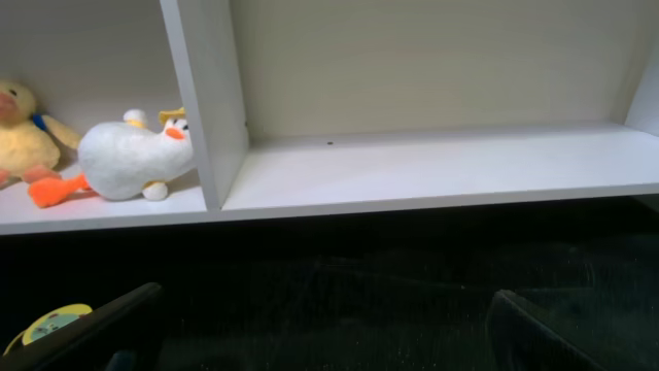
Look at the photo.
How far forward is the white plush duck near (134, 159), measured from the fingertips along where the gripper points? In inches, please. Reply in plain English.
8.4 inches more.
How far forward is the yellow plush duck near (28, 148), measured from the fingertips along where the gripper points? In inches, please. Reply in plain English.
10.8 inches more.
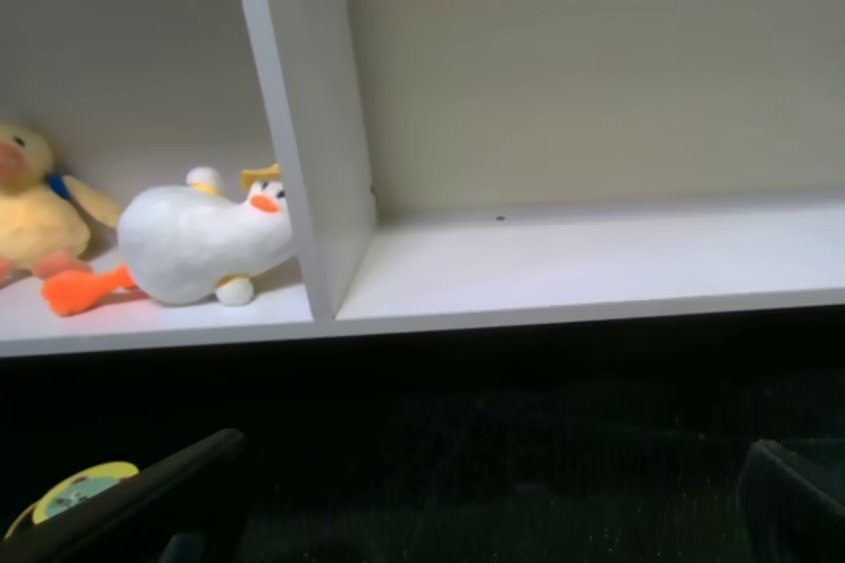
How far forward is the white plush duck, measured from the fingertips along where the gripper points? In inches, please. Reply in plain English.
8.4 inches more.
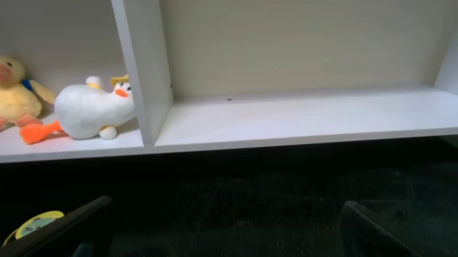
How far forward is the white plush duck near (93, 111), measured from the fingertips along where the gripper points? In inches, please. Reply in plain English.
8.4 inches more.
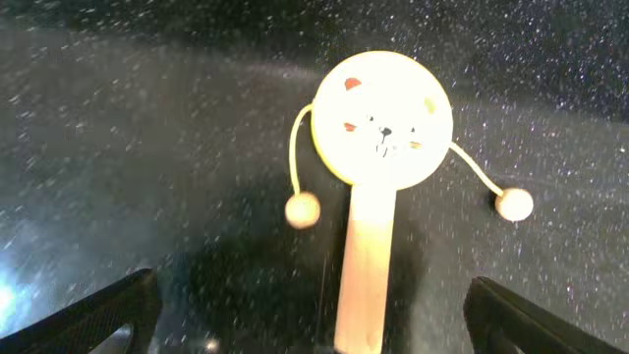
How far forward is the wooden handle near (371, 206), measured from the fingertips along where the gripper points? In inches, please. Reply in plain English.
0.8 inches more.
